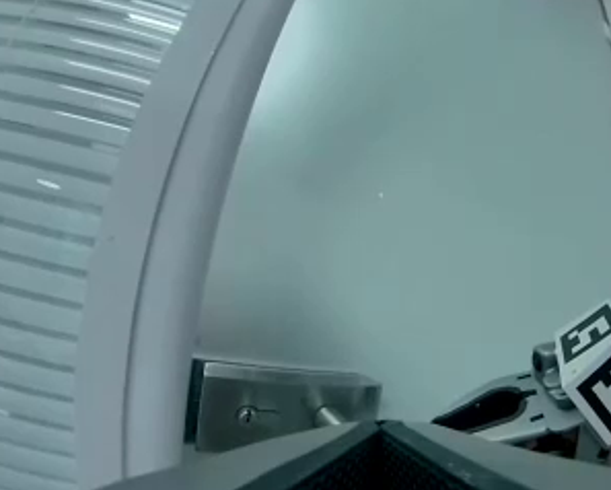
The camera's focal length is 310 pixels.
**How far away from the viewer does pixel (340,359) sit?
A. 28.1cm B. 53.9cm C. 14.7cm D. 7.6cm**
A

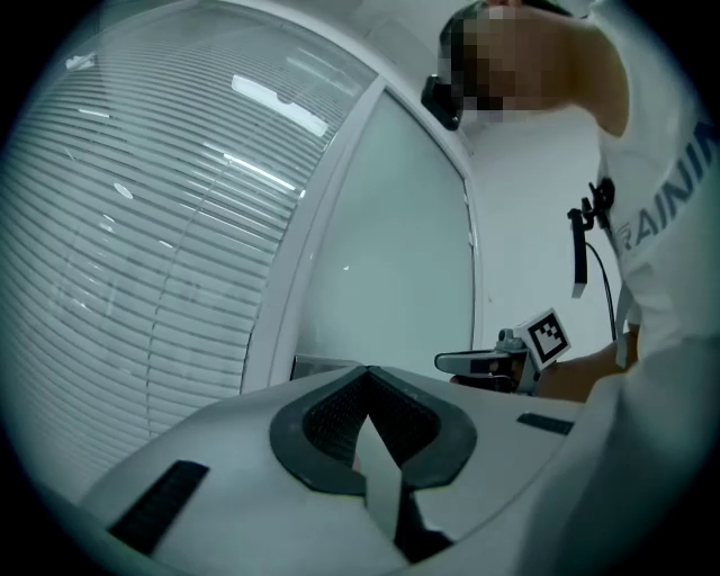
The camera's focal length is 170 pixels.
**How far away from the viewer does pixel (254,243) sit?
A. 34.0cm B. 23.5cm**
B

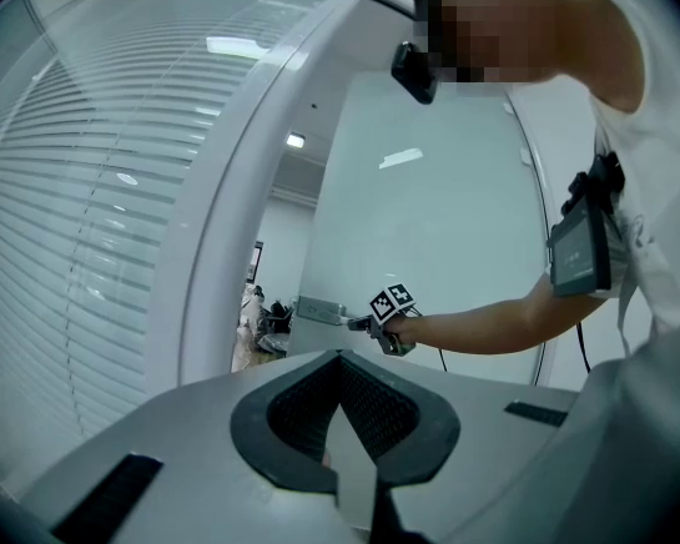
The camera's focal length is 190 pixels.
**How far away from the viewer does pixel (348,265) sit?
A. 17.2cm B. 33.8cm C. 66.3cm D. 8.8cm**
C

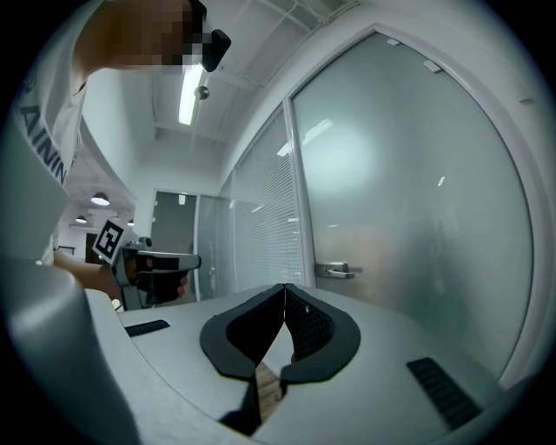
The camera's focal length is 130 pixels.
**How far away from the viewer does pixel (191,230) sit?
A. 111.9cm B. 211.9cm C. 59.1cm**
B

